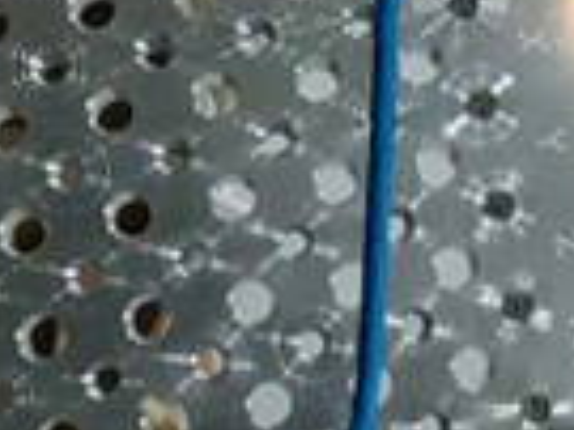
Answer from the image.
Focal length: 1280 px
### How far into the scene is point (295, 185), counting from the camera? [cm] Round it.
25 cm.

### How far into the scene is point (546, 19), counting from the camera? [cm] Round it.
25 cm.

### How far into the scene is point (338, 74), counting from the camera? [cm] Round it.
25 cm.

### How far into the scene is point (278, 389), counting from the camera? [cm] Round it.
24 cm.

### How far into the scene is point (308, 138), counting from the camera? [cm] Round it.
25 cm.

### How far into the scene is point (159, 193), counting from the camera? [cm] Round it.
25 cm.

